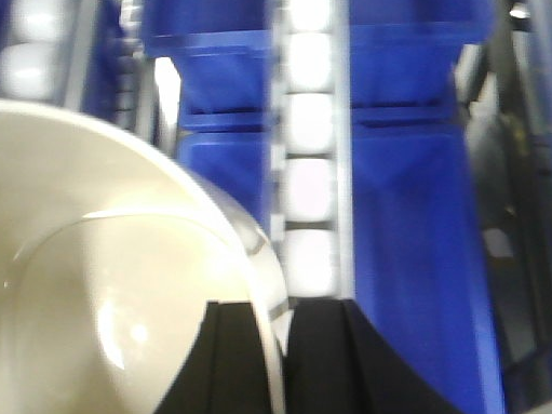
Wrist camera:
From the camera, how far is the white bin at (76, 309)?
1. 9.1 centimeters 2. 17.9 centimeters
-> 2
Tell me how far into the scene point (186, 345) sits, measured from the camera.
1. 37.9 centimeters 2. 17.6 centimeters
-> 2
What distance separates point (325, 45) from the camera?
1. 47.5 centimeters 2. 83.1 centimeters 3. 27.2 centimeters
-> 3
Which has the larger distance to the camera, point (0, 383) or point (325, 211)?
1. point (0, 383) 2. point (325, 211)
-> 2
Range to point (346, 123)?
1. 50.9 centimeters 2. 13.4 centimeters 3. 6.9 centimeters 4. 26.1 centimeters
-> 4
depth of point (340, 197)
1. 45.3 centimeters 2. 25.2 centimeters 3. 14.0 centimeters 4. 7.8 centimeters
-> 2
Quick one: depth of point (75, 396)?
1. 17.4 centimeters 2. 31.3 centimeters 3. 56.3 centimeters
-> 1
